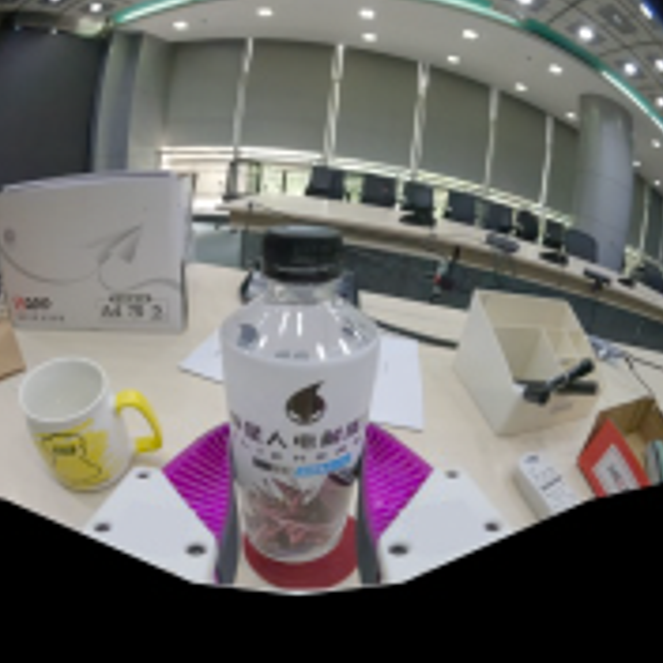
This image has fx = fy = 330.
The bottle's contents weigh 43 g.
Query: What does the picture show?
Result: A gripper with purple ribbed fingers is at a clear bottle on a cluttered table in a large meeting room.
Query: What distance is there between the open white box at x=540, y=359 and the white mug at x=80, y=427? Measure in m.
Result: 0.52 m
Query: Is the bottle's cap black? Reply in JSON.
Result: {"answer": "yes"}
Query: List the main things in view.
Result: Bottle, mug, boxes, papers, tables, chairs
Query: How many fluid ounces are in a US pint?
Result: There are 16 US fluid ounces in a US pint.
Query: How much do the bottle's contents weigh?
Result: 43 g
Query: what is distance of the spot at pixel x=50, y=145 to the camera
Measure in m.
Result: 2.16 m
